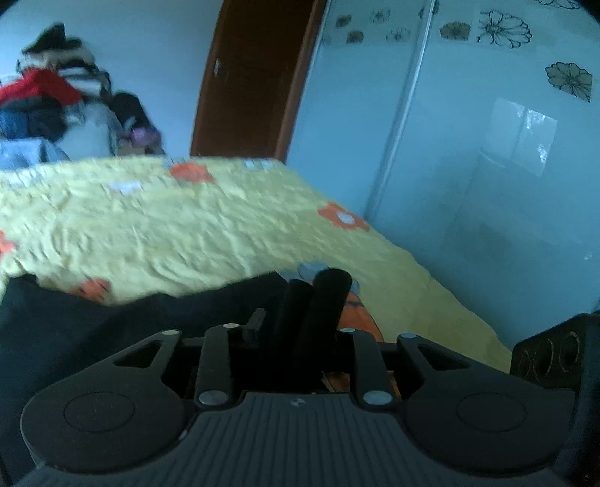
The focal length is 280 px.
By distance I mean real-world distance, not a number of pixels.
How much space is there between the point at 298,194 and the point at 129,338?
1.357ft

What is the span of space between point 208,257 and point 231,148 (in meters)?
2.145

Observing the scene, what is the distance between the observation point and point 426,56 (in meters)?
0.615

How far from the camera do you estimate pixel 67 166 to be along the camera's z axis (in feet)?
1.427

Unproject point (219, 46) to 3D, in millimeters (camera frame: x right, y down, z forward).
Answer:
(-625, -1594, 1667)

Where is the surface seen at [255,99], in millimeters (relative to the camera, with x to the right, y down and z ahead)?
(-366, -1264, 2058)

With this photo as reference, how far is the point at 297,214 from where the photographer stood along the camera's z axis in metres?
0.454

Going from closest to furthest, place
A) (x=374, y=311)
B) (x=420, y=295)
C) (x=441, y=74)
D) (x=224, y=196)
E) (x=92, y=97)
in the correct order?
(x=374, y=311) → (x=420, y=295) → (x=224, y=196) → (x=441, y=74) → (x=92, y=97)

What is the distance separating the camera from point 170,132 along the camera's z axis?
1.939 m

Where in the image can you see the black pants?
[113, 322]

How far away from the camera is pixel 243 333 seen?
10.0 cm

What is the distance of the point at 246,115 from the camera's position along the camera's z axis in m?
2.105

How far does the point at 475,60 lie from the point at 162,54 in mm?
2107

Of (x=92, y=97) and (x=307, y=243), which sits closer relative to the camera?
(x=307, y=243)

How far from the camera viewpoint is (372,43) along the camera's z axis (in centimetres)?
80.6

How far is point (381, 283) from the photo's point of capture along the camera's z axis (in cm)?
34.1

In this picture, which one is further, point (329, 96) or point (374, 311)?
point (329, 96)

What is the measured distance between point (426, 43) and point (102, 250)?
37.11 inches
